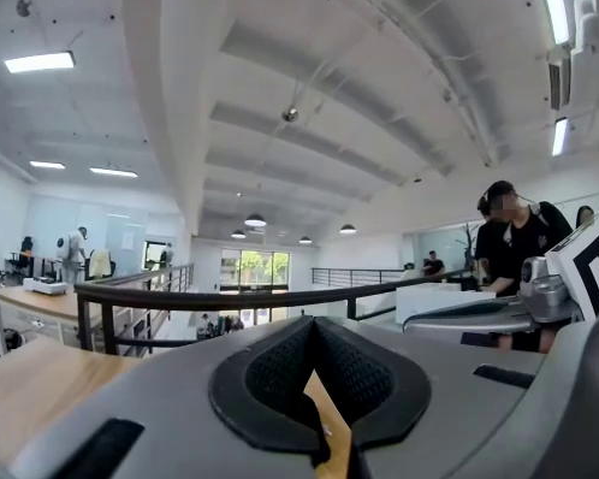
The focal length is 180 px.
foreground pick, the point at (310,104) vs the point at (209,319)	the point at (310,104)
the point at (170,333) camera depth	7.4 feet
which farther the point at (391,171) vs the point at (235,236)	the point at (235,236)
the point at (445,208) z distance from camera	13.4 feet
